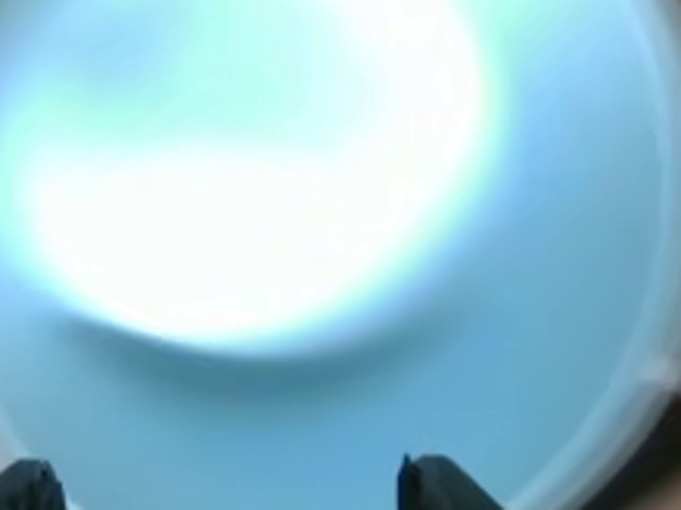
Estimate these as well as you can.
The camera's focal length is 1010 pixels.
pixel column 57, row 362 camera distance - 18.4 centimetres
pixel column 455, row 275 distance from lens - 19.9 centimetres
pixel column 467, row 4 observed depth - 18.8 centimetres
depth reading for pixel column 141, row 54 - 17.7 centimetres
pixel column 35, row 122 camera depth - 17.6 centimetres
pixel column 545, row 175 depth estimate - 19.5 centimetres
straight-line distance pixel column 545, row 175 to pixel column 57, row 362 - 9.7 centimetres
